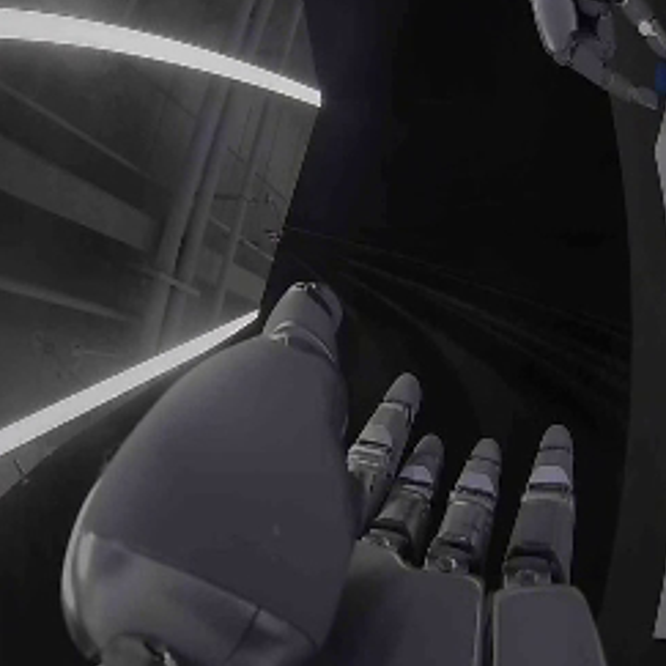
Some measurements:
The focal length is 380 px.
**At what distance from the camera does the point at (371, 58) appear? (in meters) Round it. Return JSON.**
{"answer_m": 1.3}

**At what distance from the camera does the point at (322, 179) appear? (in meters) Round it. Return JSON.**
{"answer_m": 1.6}

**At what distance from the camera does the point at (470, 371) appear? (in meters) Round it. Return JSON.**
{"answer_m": 1.0}

